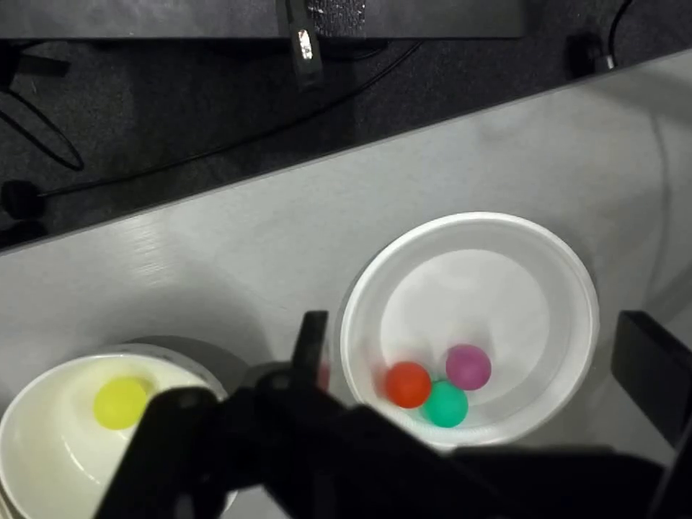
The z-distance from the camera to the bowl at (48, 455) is 0.431m.
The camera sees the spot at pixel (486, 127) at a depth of 0.427m.
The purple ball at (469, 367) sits 0.443m from the camera.
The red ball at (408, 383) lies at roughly 0.446m from the camera.
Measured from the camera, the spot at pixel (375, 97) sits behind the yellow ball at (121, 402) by 0.790m.
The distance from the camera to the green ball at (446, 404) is 0.447m.
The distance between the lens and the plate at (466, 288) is 0.458m.
